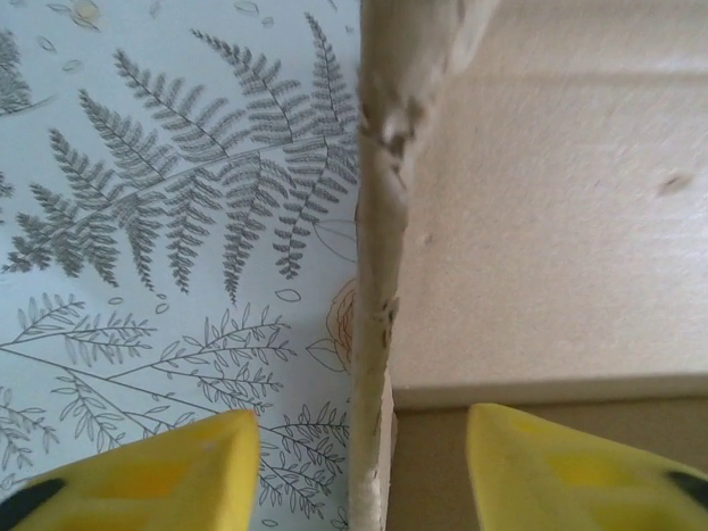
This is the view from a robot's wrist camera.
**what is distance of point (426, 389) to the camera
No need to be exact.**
6 inches

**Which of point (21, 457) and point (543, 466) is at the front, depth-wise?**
point (543, 466)

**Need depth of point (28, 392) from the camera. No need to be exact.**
6 inches

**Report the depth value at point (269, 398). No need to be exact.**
6 inches

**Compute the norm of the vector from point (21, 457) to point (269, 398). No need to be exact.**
4 inches

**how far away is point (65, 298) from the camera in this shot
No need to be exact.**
6 inches

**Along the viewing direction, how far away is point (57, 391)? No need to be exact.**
6 inches

